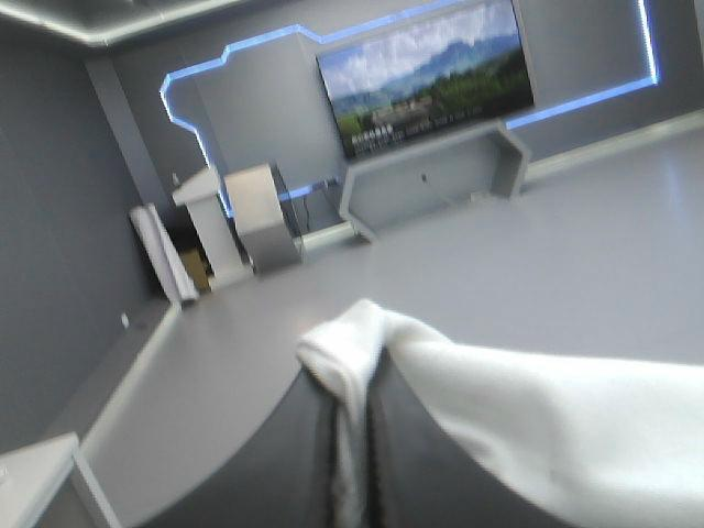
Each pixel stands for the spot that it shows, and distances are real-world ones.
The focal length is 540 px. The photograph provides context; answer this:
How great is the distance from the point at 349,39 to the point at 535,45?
5.155ft

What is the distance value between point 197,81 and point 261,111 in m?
0.602

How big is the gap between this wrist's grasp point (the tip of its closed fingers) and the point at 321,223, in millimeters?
5167

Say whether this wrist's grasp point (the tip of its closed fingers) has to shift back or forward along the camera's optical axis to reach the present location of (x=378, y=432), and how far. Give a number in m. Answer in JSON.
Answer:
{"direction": "back", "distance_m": 0.039}

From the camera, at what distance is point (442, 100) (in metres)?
4.756

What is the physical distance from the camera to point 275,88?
4791mm

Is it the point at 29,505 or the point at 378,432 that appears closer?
the point at 378,432

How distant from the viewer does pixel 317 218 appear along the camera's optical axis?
207.11 inches

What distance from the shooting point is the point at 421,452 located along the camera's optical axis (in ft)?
0.248

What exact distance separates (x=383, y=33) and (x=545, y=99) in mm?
1532

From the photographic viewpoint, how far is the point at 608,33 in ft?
15.196

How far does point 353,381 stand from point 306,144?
496.3cm

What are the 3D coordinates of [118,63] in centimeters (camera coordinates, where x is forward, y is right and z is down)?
(489.3, -204.3, -155.1)

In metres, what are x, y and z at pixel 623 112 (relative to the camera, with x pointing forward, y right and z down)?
(4.862, 2.437, -1.102)

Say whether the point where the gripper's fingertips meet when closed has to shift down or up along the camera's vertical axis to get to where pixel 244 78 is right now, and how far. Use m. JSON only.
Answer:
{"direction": "up", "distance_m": 1.419}

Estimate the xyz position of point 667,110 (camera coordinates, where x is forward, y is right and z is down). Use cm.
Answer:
(486.4, 282.5, -112.1)

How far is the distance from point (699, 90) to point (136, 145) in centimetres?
510.1

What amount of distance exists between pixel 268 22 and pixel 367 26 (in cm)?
83.1

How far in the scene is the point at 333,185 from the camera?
5.101 metres

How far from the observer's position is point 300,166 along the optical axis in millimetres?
5032

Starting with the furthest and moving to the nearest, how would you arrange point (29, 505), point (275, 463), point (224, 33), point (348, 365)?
point (224, 33) → point (29, 505) → point (348, 365) → point (275, 463)

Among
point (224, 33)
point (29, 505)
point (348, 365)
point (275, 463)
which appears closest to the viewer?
point (275, 463)

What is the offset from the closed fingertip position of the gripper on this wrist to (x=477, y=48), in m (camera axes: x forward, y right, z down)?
(4.481, 1.094, -1.615)

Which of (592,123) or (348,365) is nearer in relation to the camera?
(348,365)

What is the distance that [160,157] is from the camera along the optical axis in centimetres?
521.2

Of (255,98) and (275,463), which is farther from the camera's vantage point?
(255,98)

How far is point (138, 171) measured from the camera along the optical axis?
5251mm
